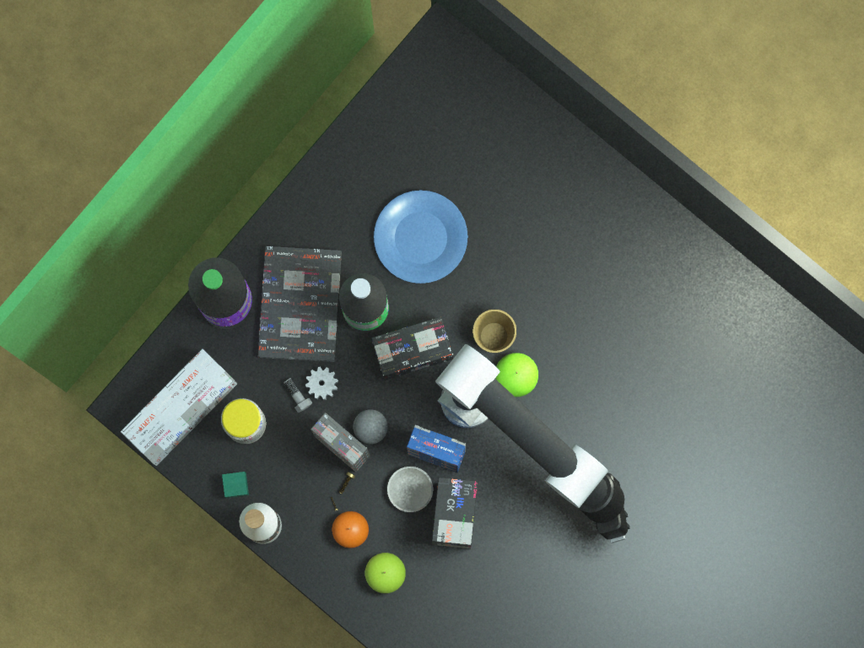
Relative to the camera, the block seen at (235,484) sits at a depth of 16.3 ft.
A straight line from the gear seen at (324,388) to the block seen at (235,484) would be 0.7 ft long.
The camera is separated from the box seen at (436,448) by 15.9 ft.
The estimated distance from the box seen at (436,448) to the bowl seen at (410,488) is 0.6 ft.
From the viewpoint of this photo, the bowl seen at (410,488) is 16.4 ft away.
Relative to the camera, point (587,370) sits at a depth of 16.5 ft.
